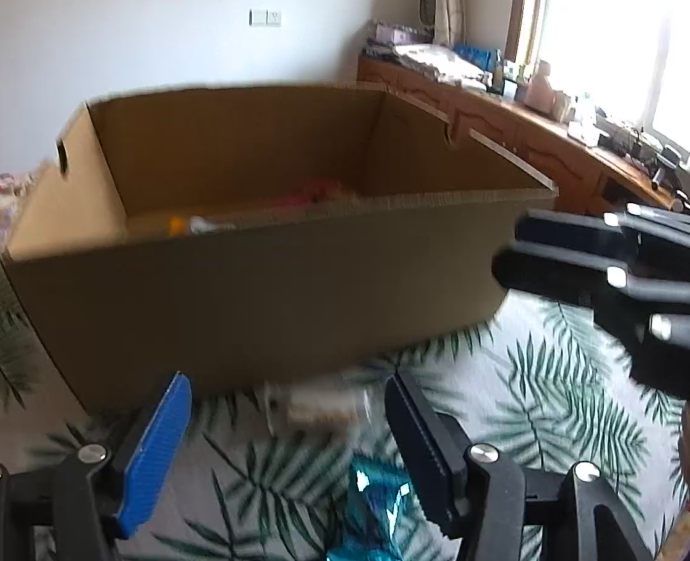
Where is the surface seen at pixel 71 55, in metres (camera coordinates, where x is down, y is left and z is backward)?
(-1.054, 1.206, -1.170)

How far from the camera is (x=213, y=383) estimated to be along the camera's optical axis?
0.183 metres

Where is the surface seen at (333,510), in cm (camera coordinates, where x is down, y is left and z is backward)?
(11.5, 0.2, -16.5)

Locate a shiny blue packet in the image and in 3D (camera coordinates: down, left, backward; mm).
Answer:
(370,524), at (113, -16, -151)

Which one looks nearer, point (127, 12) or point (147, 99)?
point (147, 99)

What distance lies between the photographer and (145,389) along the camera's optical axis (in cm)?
16.4

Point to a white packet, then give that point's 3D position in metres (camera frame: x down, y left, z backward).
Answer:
(317, 407), at (0.072, 0.014, -0.207)

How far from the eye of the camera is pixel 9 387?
6.44 inches

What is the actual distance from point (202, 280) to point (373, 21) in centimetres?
228.7

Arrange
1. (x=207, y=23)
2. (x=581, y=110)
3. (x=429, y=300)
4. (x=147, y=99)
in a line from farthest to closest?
(x=207, y=23)
(x=581, y=110)
(x=147, y=99)
(x=429, y=300)

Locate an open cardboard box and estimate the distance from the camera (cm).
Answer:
[262,303], 15.6 cm

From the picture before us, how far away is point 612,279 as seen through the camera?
0.110 metres

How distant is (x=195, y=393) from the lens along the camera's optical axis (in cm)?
18.4

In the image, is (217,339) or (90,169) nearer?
(217,339)

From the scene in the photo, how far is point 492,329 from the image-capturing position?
11.24 inches

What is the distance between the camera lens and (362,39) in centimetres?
189.1

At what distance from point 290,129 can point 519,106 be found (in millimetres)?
1442

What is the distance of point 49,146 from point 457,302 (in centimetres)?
200.8

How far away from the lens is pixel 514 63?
1498 millimetres

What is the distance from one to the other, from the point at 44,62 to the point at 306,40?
1360 millimetres
